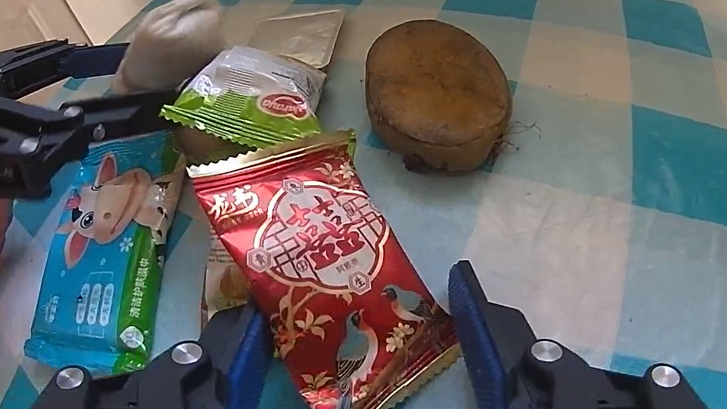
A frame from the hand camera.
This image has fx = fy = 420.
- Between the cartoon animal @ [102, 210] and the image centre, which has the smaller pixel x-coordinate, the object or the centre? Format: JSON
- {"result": "the object"}
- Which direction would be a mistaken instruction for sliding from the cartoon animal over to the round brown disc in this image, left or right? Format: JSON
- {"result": "left"}
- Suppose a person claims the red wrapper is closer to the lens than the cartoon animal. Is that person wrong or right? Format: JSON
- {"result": "right"}
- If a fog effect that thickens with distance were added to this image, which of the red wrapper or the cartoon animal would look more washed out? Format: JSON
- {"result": "the cartoon animal"}
